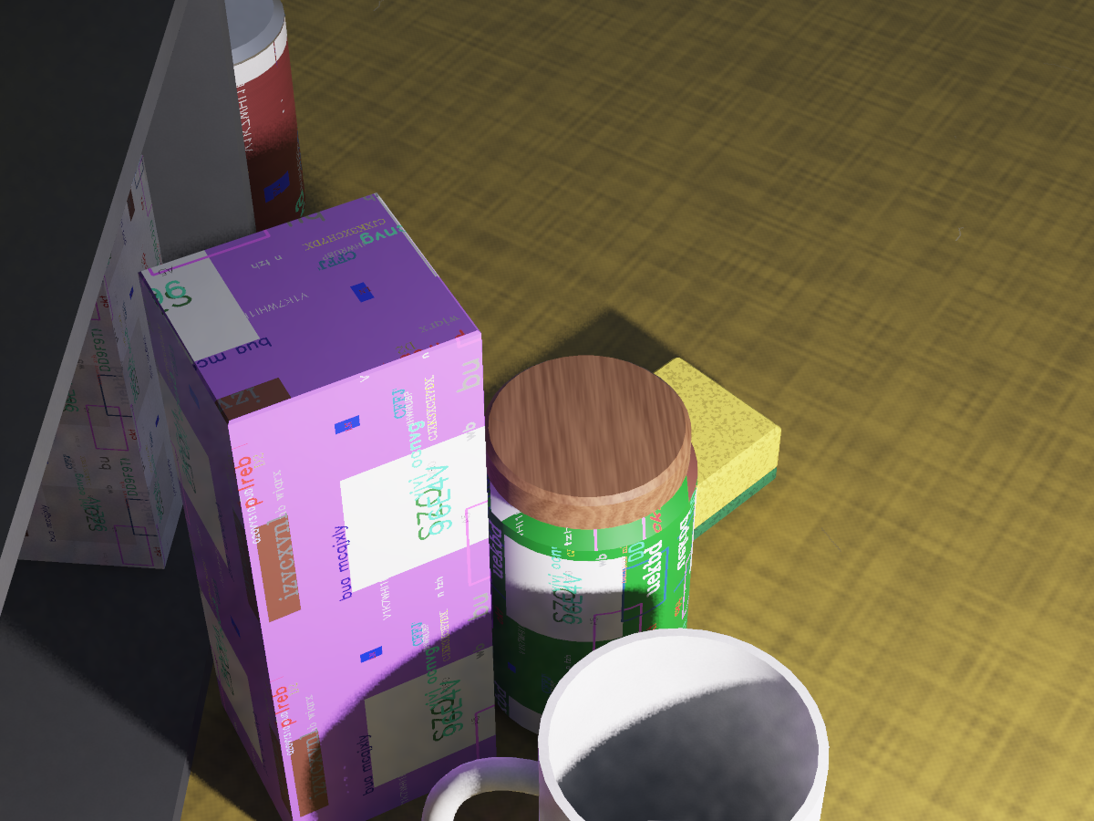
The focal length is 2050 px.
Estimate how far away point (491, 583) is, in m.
0.69
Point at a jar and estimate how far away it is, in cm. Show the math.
Position in the image: (583, 518)
Edge pixels: (489, 547), (692, 540)
Size in pixels = √((692 − 489)² + (547 − 540)²) = 203 px
Real size ≈ 6.7 cm
Depth = focal length × real size / size in pixels = 2050 × 6.7 / 203 = 67.7 cm
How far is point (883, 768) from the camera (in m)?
0.72
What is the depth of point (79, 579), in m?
0.77
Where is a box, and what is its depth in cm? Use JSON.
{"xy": [334, 504], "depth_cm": 59.1}
